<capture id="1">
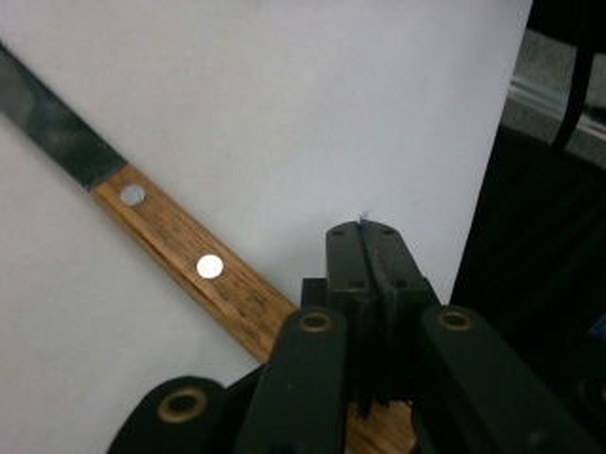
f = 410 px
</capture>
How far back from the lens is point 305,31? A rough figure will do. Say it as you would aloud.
One hundred forty-nine millimetres.
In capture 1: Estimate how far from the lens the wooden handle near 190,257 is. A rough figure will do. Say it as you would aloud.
Ninety-seven millimetres.
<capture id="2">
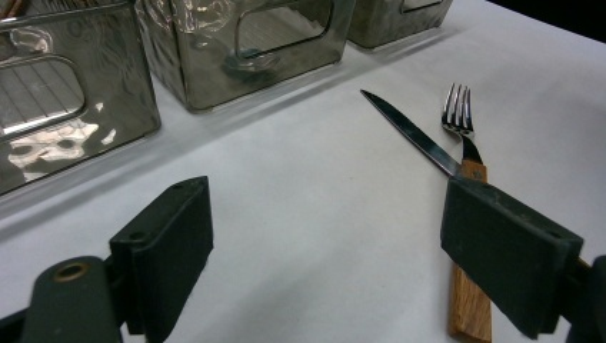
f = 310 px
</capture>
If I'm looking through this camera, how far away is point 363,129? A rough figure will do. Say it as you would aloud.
Two hundred nineteen millimetres.
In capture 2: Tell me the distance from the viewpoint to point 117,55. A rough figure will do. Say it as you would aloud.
One hundred forty-four millimetres.
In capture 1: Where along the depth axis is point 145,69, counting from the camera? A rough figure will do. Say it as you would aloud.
One hundred thirty-two millimetres.
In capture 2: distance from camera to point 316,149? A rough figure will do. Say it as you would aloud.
One hundred ninety-eight millimetres.
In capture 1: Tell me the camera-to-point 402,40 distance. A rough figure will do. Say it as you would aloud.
One hundred fifty-four millimetres.
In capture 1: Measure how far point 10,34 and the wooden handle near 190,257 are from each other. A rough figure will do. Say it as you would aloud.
Ninety-eight millimetres.
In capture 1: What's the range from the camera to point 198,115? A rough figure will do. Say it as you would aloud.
One hundred twenty-seven millimetres.
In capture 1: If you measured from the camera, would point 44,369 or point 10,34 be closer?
Point 44,369.
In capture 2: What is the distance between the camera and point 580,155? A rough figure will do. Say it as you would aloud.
Two hundred thirty-three millimetres.
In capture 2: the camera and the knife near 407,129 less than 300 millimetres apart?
Yes.
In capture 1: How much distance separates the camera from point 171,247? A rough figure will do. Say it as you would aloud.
Ninety-seven millimetres.
